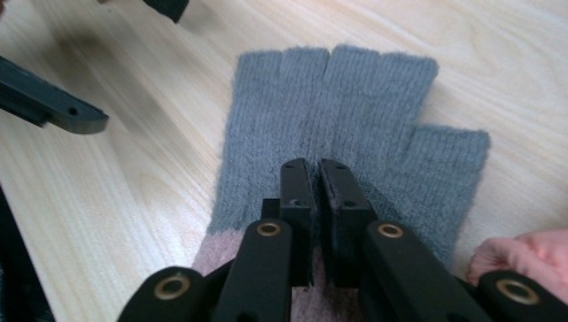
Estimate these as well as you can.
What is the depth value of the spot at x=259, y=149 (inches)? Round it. 5 inches.
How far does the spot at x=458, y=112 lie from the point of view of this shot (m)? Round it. 0.14 metres.
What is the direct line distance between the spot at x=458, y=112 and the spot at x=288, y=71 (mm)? 84 millimetres.
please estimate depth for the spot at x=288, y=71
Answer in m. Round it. 0.14 metres.
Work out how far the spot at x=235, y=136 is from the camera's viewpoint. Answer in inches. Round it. 5 inches.
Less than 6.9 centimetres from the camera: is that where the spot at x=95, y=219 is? Nope.
